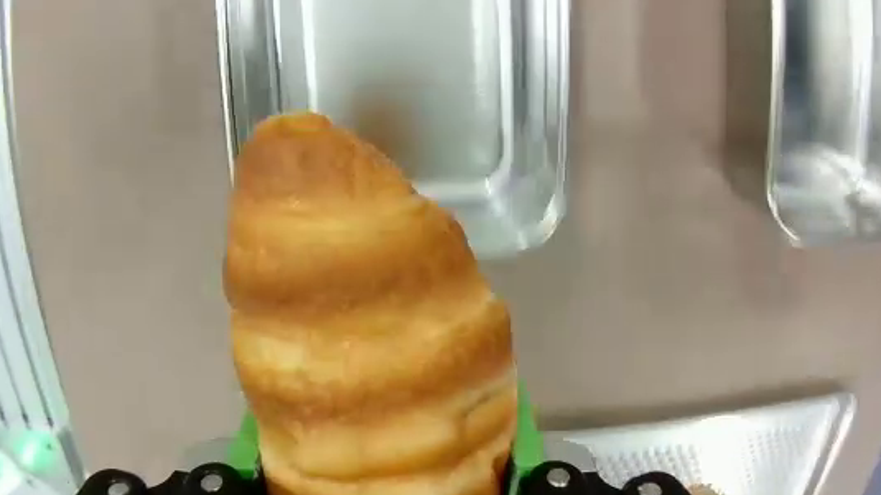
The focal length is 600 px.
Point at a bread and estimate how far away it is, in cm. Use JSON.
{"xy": [372, 352], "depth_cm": 9.8}
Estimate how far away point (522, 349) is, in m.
0.30
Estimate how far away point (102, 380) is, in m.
0.31
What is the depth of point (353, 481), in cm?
10.0
